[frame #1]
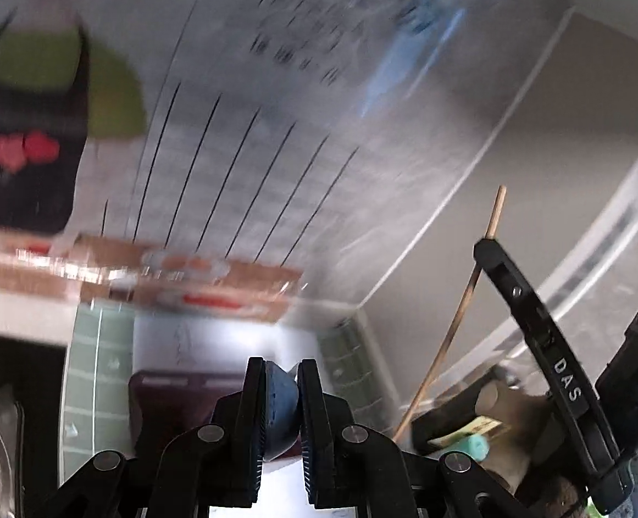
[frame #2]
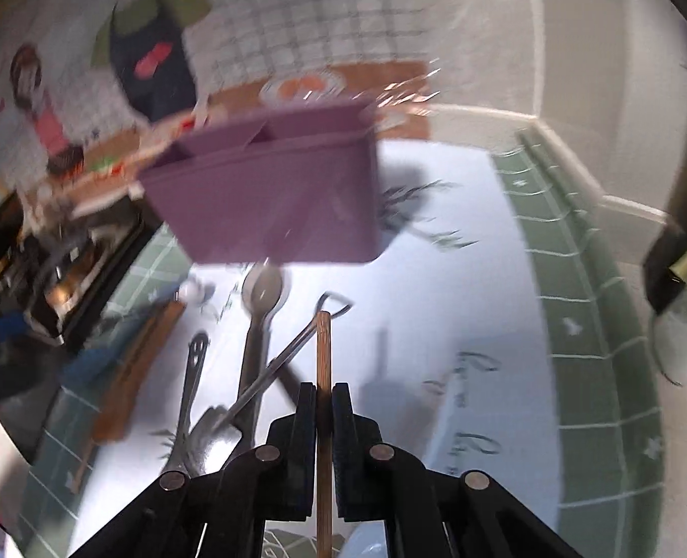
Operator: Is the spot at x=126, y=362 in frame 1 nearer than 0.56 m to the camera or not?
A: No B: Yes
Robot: B
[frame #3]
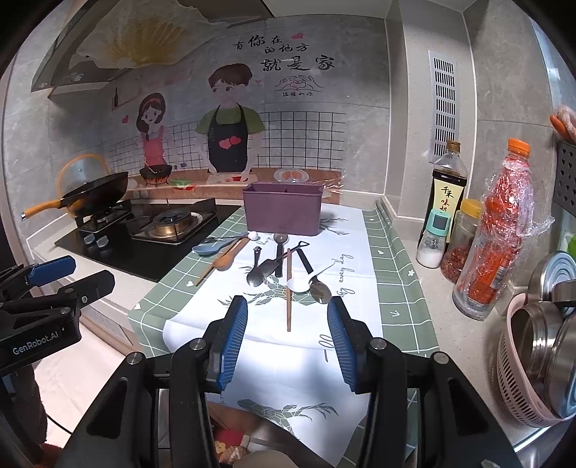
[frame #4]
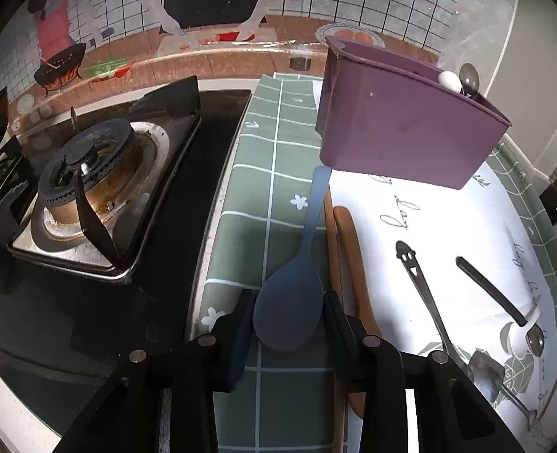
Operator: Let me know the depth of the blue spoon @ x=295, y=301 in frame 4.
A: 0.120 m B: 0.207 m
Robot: A
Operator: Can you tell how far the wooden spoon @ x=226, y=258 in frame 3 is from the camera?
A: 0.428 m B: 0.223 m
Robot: A
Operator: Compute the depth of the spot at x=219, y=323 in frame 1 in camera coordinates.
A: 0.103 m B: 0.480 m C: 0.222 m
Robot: B
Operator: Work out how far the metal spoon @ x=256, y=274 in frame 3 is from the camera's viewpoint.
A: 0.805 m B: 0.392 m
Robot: B
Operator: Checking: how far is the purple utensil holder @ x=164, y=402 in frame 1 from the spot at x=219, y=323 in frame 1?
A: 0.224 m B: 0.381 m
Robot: A
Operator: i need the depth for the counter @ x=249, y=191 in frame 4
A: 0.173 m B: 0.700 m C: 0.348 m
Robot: A
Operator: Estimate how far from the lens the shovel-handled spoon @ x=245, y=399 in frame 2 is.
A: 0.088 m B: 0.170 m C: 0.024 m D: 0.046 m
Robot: B
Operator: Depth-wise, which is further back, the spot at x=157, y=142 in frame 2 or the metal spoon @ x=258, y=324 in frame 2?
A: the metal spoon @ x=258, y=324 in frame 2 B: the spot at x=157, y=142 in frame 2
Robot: B
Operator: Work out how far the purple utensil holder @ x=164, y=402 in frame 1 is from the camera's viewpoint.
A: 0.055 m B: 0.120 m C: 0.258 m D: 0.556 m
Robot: C
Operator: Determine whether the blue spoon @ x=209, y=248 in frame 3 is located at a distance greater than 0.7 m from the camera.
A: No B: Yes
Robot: A
